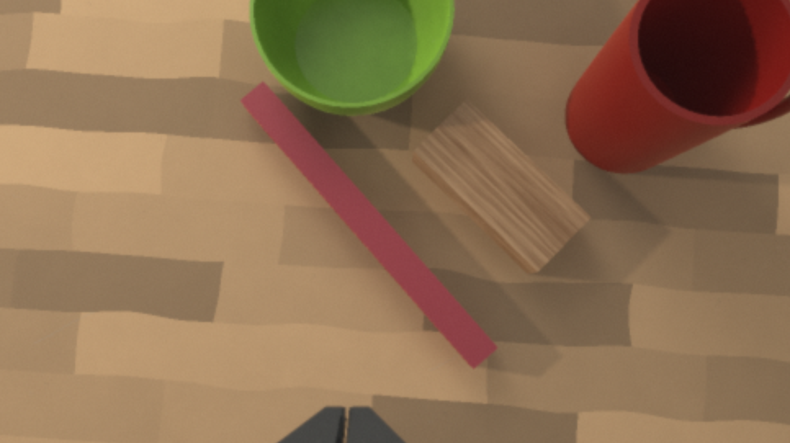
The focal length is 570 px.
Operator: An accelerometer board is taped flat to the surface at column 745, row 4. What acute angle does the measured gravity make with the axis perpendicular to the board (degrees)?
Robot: 89
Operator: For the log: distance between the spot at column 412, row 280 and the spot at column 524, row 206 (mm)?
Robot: 99
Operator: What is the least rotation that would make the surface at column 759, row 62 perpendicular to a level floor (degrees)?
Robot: 1
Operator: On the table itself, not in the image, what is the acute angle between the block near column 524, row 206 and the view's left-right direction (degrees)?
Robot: 45
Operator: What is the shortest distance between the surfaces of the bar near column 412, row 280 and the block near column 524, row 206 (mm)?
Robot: 50
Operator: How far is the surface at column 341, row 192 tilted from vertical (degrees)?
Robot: 90
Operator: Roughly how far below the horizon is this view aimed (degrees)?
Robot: 81
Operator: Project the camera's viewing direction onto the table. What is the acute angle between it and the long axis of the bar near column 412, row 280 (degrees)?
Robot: 44
